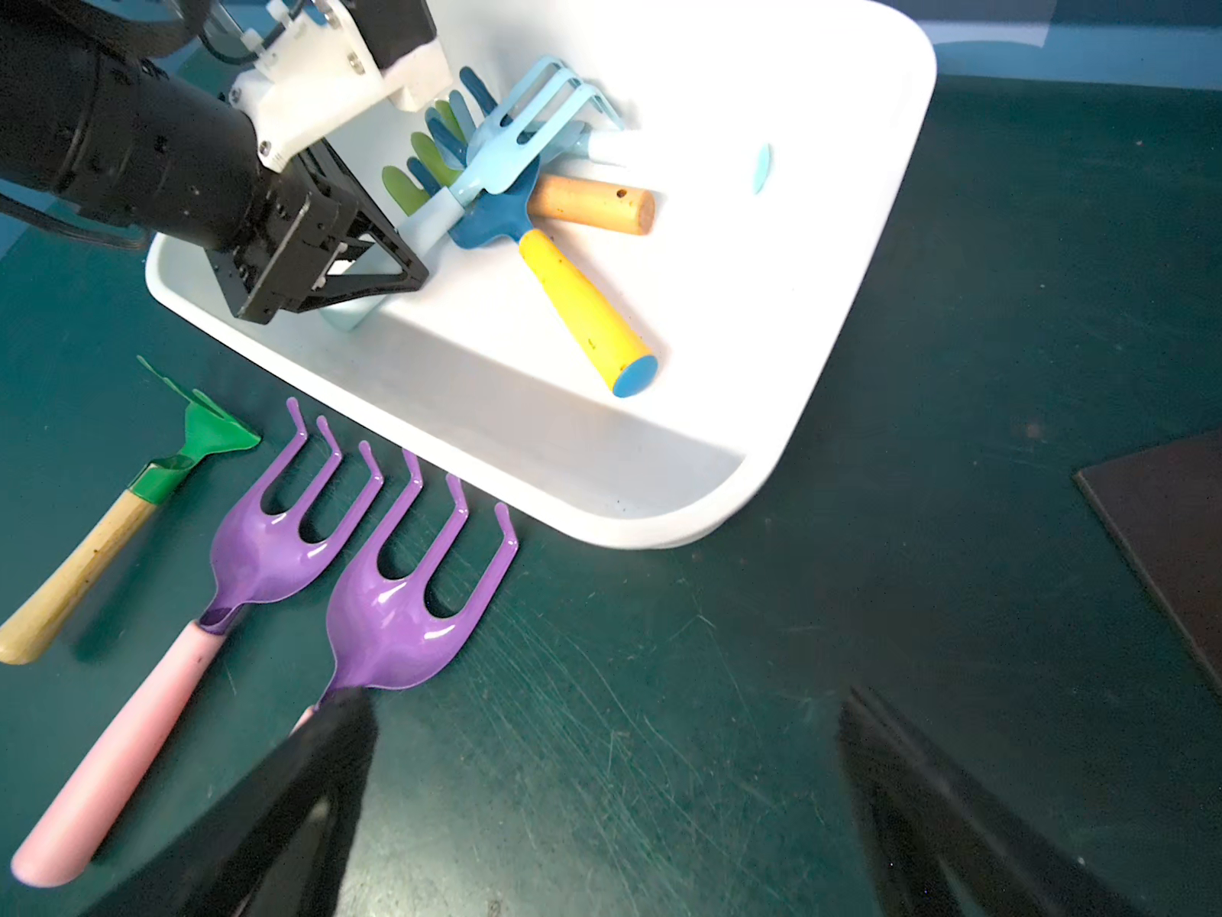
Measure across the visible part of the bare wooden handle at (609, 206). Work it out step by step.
Real span ~ 7.6 cm
Endpoints: (532, 193), (655, 215)
Span in the image = sqrt((655 - 532)**2 + (215 - 193)**2) = 125 px
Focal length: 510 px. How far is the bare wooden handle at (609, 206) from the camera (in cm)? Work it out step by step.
Depth = focal length * real span / span in the image = 510 * 7.6 / 125 = 31.0 cm
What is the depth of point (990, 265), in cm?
24.2
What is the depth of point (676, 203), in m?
0.302
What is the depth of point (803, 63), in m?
0.248
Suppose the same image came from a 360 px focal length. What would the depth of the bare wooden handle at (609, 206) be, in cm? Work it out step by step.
Depth = focal length * real span / span in the image = 360 * 7.6 / 125 = 21.9 cm
